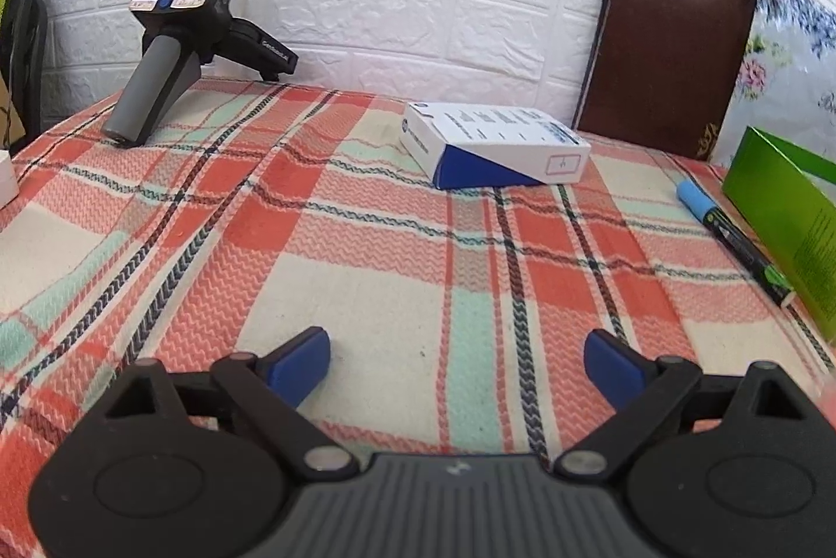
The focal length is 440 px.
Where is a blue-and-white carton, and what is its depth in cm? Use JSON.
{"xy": [464, 144], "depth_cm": 24.9}
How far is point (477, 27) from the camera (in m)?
0.395
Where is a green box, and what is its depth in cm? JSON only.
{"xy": [827, 247], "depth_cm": 21.1}
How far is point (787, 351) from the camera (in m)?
0.183
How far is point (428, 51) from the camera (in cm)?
40.7
